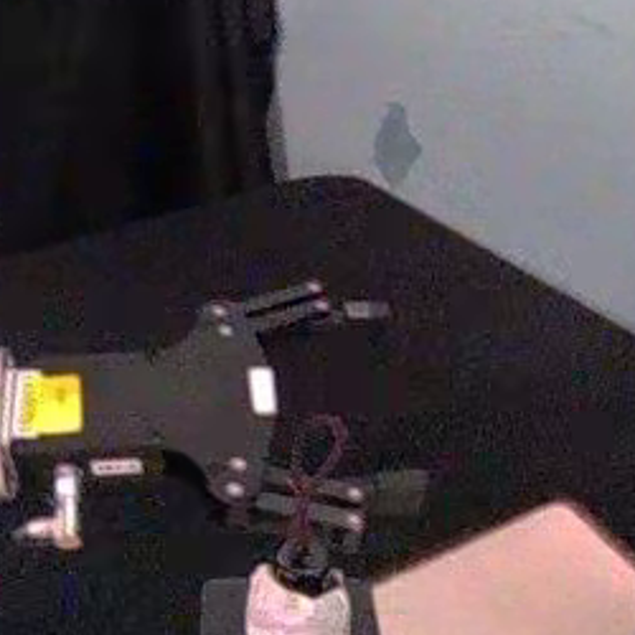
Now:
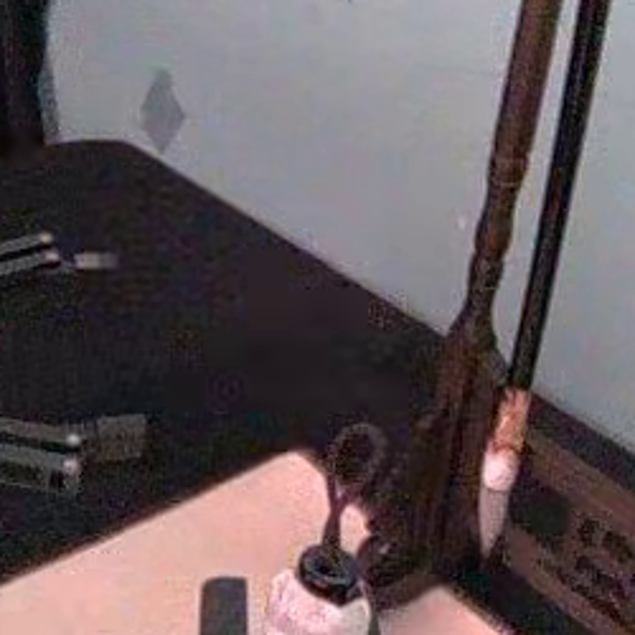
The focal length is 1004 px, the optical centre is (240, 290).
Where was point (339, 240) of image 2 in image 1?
[590, 276]
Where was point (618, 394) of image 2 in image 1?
out of view
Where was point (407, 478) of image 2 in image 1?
out of view
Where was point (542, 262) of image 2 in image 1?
out of view
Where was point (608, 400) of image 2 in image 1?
out of view
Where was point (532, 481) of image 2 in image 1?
out of view
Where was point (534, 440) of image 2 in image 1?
out of view
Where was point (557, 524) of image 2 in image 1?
out of view
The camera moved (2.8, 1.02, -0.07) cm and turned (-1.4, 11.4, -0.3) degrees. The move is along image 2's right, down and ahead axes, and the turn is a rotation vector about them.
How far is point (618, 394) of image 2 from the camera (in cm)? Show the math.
Same point in image 1: out of view, so can't triangulate
Estimated depth: about 52.8 cm
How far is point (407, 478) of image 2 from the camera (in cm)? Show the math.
Same point in image 1: out of view, so can't triangulate
Estimated depth: about 39.0 cm
